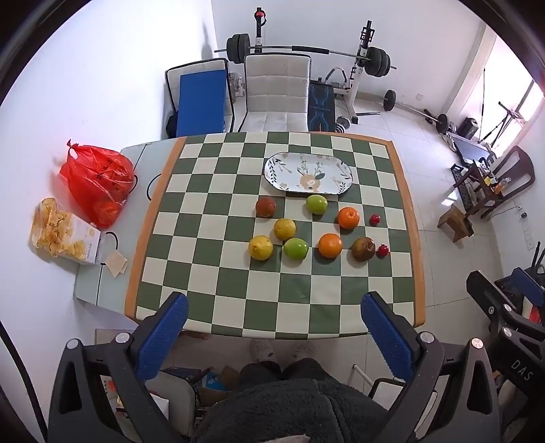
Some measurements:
distance from camera to the orange at pixel 348,218? I need it in cm. Digits only.
54.4

The small red fruit at pixel 375,219 or the green-and-white checked table at pixel 218,317: which one is nearer the camera?
green-and-white checked table

What distance separates the dark red-brown fruit at pixel 266,207 from the oval floral plate at pixel 308,174? I need it in cm. Digits only.
19.9

The orange at pixel 348,218 to the green apple at pixel 316,204, how far? I need it in cm. Digits only.
9.7

Camera distance of the lemon at pixel 284,228? I need it in cm. Digits only.
52.9

Kindly provide the distance between the small red fruit at pixel 375,219 and the lemon at pixel 284,228. I need it in cm. Digits only.
27.7

i need the depth for the dark red-brown fruit at pixel 266,207
I need it in cm. Digits only.
55.4

